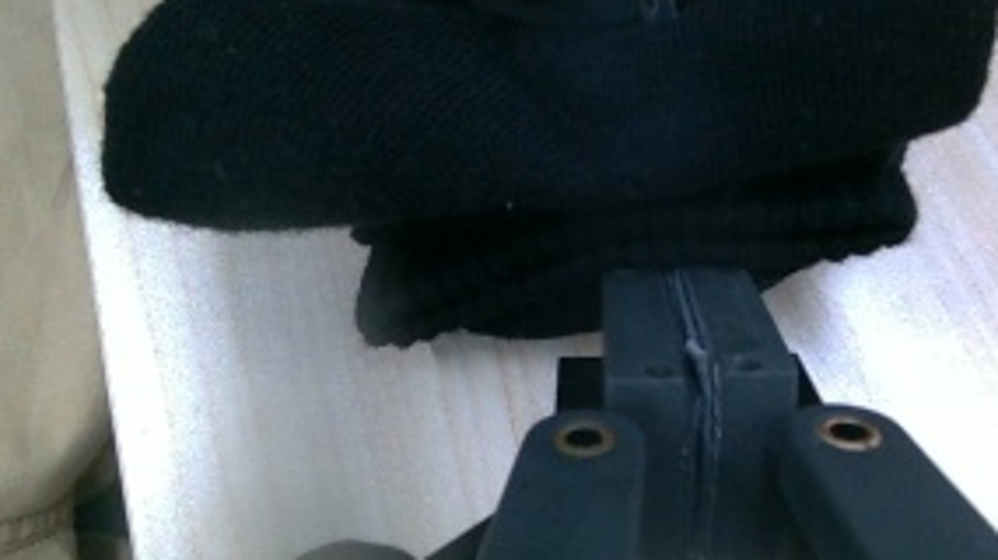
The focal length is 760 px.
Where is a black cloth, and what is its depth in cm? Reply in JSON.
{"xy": [534, 155], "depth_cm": 7.6}
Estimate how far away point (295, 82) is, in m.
0.067
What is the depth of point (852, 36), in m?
0.083
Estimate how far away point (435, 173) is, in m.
0.079
